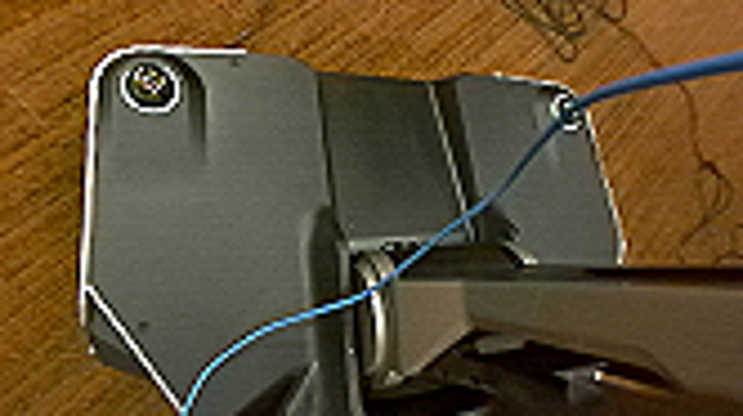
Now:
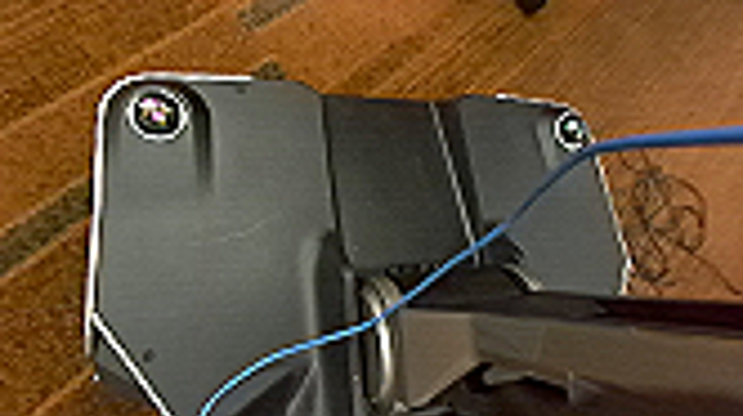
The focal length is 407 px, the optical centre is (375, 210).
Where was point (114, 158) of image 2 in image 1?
[107, 131]
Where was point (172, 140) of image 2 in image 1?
[167, 113]
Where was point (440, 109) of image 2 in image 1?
[436, 87]
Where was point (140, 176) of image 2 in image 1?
[134, 149]
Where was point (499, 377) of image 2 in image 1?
[492, 346]
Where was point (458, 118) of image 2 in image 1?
[454, 96]
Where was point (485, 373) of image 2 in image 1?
[477, 341]
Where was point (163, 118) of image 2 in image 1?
[157, 91]
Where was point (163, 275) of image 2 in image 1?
[158, 248]
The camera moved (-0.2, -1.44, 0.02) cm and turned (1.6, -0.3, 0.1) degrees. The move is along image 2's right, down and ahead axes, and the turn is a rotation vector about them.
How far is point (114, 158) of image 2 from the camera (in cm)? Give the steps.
Match in image 1: (107, 131)
Lens distortion: small
Corrected for the turn = (107, 131) rotated by (-1.6, 0.3, -0.1) degrees = (111, 143)
Shift in y = 143 - 158 = -15 px
Pixels from centre = 143 - 210 = -67 px
Depth = (focal length * move down - pixels from centre * move ahead) / shift = (407 * (-1.44) - (-67) * 0.02) / (-15) = (-586.08 - (-1.34)) / (-15) = -584.74 / (-15) = 39.0 cm
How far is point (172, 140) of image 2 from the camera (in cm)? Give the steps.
Match in image 1: (167, 113)
Lens distortion: small
Corrected for the turn = (167, 113) rotated by (-1.6, 0.3, -0.1) degrees = (171, 126)
Shift in y = 126 - 140 = -14 px
Pixels from centre = 126 - 210 = -84 px
Depth = (focal length * move down - pixels from centre * move ahead) / shift = (407 * (-1.44) - (-84) * 0.02) / (-14) = (-586.08 - (-1.68)) / (-14) = -584.4 / (-14) = 41.7 cm
